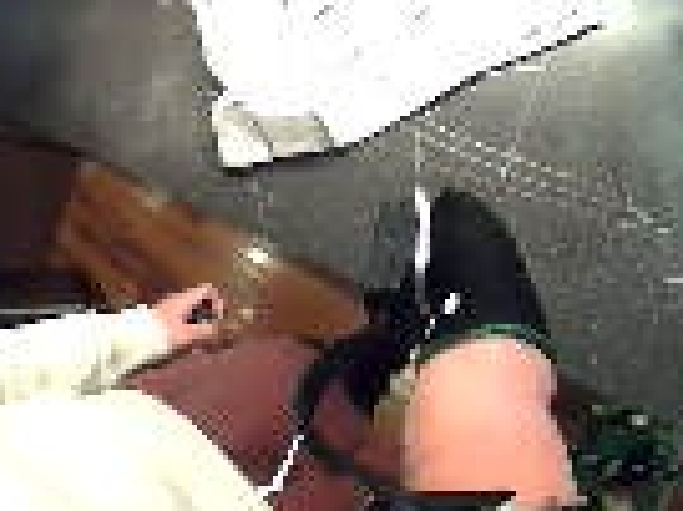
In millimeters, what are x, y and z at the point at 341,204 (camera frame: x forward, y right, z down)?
(314, 1, -39)

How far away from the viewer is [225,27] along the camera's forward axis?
0.32 m

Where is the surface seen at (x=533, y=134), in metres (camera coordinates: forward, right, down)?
(0.252, 0.130, -0.071)

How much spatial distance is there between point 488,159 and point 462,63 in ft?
0.22

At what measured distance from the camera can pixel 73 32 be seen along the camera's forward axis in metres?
0.49

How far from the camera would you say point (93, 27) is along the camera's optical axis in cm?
46.0

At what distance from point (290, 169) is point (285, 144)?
0.03m

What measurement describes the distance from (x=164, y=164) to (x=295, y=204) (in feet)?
0.59

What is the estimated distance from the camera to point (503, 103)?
259 mm

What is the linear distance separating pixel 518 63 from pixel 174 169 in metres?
0.34

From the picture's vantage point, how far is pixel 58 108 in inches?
19.97

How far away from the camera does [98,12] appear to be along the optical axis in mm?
453

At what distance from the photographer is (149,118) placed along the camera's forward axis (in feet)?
1.33

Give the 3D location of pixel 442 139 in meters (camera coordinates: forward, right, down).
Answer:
(0.278, 0.074, -0.078)

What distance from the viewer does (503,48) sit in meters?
0.25

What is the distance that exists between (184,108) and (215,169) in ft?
0.29

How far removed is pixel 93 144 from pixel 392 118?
0.42 m

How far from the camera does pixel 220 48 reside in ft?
1.06
